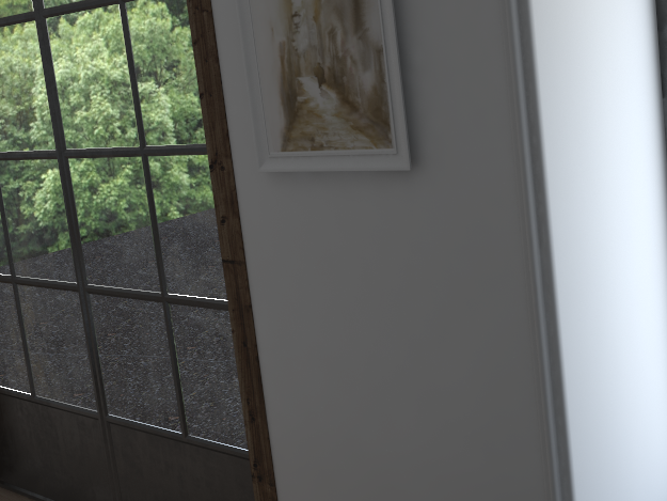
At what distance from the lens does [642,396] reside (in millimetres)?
2091

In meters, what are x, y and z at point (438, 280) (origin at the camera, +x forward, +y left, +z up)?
(1.93, -0.21, -0.06)

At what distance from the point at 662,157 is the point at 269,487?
125cm

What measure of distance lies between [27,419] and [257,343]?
1.50m

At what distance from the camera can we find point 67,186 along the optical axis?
2.97 meters

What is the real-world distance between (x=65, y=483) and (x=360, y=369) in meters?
1.69

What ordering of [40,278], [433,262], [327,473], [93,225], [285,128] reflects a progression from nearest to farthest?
[433,262] < [285,128] < [327,473] < [93,225] < [40,278]

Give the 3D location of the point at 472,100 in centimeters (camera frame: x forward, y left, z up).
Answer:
(177, -26, 28)

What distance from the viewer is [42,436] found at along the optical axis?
11.3 feet

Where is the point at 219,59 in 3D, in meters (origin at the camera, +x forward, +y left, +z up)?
(2.19, 0.27, 0.45)

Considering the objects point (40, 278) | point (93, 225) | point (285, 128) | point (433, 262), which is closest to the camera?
point (433, 262)

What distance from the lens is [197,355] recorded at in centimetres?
274

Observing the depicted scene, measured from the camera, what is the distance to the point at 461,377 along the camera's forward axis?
195 centimetres

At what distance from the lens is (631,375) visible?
2.04 m

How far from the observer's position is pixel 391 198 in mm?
1958

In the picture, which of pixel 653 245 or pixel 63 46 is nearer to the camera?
pixel 653 245

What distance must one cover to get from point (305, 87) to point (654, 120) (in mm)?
793

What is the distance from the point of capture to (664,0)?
207cm

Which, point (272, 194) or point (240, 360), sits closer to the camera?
point (272, 194)

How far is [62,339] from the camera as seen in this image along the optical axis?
3.20 meters

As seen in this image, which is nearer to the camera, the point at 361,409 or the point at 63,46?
the point at 361,409

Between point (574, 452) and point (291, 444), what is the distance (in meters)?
0.76

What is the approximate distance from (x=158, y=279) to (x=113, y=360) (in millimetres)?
402
